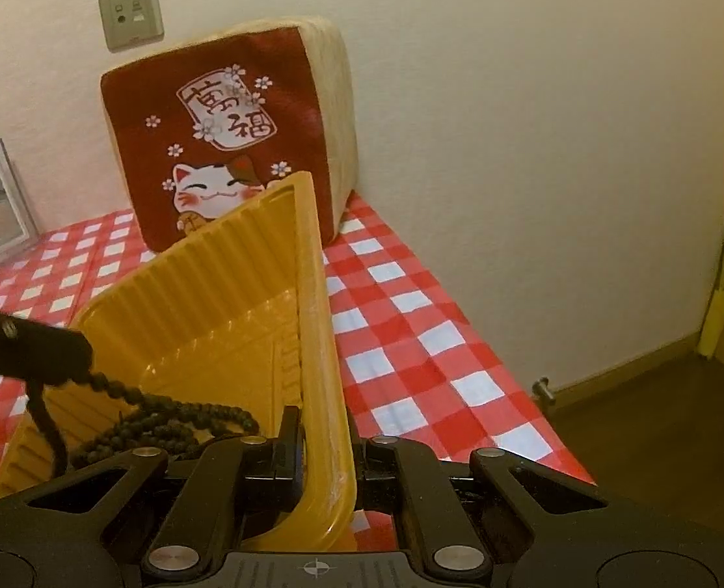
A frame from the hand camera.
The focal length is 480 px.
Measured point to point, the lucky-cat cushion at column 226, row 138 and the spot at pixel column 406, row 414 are 0.31 m apart.
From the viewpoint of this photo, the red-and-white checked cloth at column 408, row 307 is 0.38 m away.
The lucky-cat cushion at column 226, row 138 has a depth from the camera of 0.44 m.
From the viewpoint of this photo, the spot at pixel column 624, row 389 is 1.28 m away.
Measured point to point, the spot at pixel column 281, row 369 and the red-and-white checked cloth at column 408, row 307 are 0.15 m apart.
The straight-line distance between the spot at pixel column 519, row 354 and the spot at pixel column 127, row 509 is 1.11 m.
